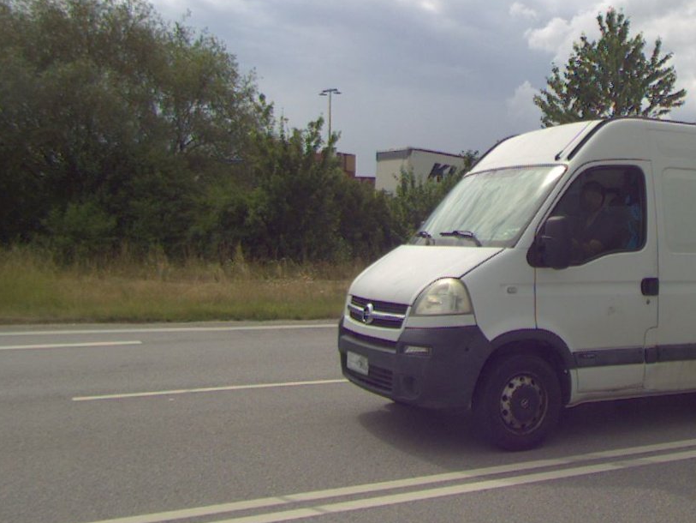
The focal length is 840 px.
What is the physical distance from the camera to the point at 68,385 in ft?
26.5

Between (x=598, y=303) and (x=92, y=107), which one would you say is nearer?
(x=598, y=303)

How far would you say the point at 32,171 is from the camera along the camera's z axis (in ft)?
109

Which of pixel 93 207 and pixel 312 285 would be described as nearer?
pixel 312 285

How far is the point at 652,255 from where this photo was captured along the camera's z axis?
611cm

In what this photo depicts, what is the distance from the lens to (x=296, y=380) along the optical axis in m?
8.29

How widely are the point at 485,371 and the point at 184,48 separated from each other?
28907 millimetres

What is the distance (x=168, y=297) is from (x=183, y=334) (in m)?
5.06

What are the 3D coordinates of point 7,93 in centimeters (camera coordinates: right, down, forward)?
(-1076, -515, 2848)

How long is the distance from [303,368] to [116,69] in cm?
2148

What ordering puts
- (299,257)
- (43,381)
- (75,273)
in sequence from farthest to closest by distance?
(299,257) > (75,273) > (43,381)

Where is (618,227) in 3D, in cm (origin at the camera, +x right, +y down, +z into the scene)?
(205, -24, 618)

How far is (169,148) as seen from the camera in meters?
29.8

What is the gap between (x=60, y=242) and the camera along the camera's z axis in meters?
26.1

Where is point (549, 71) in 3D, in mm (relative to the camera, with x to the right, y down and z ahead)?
(7247, -6550, 29508)

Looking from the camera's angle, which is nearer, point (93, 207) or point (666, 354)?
point (666, 354)

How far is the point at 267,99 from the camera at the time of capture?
2798cm

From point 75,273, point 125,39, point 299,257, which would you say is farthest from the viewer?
point 125,39

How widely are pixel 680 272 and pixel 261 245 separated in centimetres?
2300

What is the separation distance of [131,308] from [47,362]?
664cm

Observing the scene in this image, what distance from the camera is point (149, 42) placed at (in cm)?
3303

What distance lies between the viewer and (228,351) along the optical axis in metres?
9.82

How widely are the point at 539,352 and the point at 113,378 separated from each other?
4204mm
